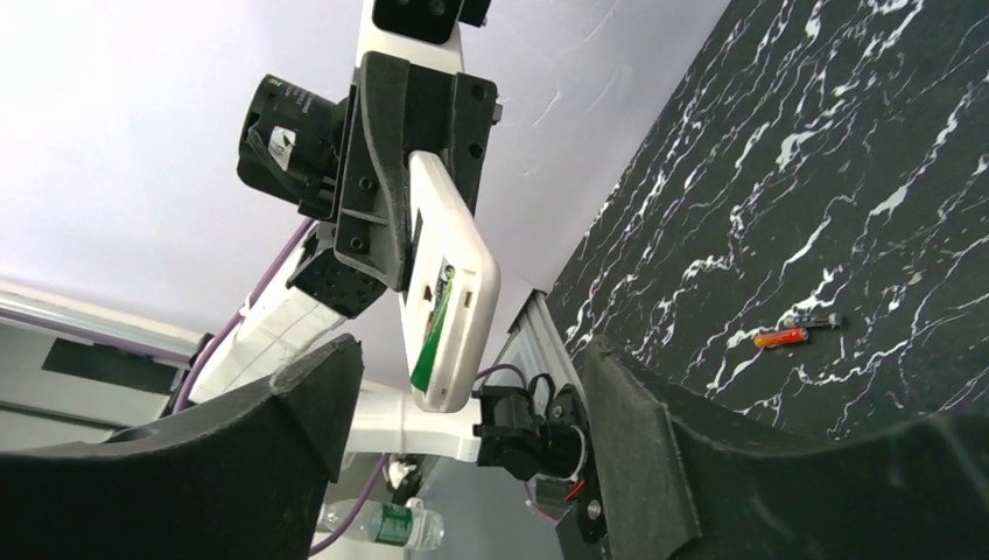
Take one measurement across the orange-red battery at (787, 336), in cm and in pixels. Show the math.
Actual size ≈ 4.3 cm
Endpoints: (755, 342), (809, 333)
Size in pixels = √((809 − 755)² + (342 − 333)²) = 55 px
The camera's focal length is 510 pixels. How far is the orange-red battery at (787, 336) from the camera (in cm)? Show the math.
Depth = focal length × actual size ÷ size in pixels = 510 × 4.3 ÷ 55 = 39.9 cm
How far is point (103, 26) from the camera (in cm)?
57.8
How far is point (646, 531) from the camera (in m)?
0.09
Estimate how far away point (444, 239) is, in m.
0.15
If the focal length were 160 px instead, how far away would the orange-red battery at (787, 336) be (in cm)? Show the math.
Depth = focal length × actual size ÷ size in pixels = 160 × 4.3 ÷ 55 = 12.5 cm
